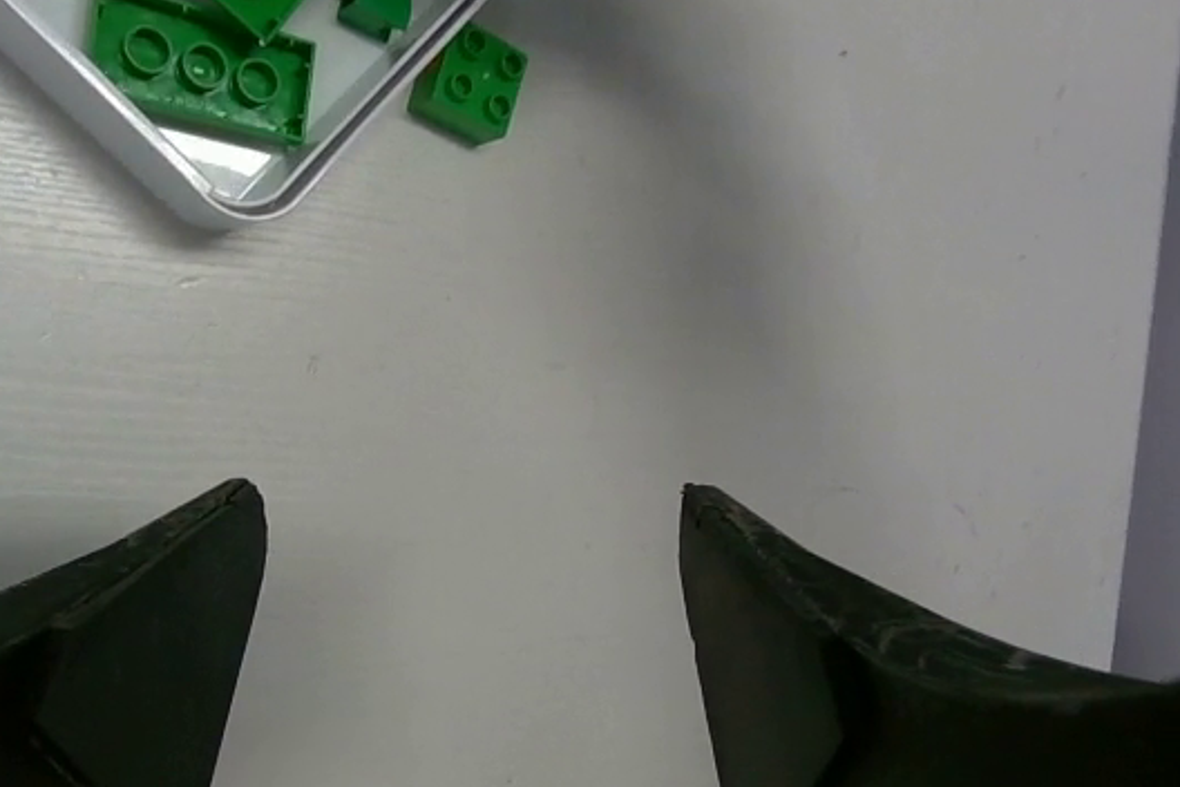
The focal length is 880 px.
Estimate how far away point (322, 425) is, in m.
0.305
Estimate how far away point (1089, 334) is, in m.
0.596
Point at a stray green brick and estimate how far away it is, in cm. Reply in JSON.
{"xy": [468, 88], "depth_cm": 30.1}
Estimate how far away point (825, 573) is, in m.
0.101
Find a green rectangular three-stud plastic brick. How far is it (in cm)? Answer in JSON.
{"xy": [182, 61], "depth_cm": 25.4}
